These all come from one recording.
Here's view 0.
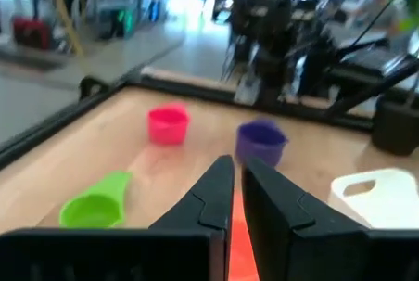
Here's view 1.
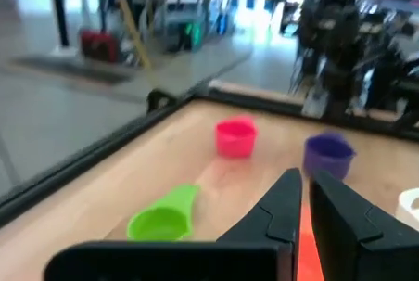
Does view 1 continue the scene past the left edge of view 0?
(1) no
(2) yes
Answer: (2) yes
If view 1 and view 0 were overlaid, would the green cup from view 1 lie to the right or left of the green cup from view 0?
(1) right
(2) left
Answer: (1) right
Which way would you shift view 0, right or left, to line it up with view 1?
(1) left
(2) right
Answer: (2) right
